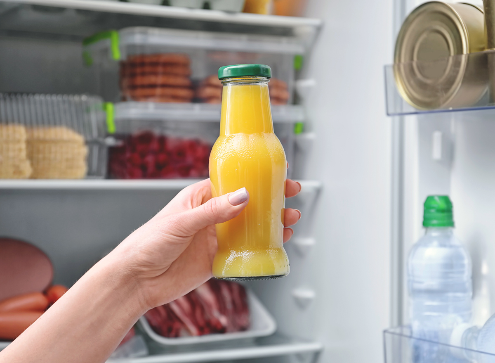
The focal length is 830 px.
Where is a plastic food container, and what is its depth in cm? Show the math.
Location: (184, 62)
Edge pixels: (86, 62), (297, 62)
Apparent size = 297 - 86 = 211 px
Actual size ≈ 25.7 cm
Depth = focal length * actual size / apparent size = 830 * 25.7 / 211 = 101.1 cm
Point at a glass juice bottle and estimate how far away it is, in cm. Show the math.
Location: (252, 173)
Edge pixels: (245, 64), (254, 278)
Apparent size = sqrt((254 - 245)^2 + (278 - 64)^2) = 214 px
Actual size ≈ 17.4 cm
Depth = focal length * actual size / apparent size = 830 * 17.4 / 214 = 67.5 cm
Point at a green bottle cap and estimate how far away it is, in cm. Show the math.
Location: (244, 71)
Edge pixels: (218, 72), (271, 70)
Apparent size = sqrt((271 - 218)^2 + (72 - 70)^2) = 53 px
Actual size ≈ 4.2 cm
Depth = focal length * actual size / apparent size = 830 * 4.2 / 53 = 65.8 cm
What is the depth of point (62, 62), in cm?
111.4
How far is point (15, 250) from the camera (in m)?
0.987
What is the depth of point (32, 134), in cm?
95.5
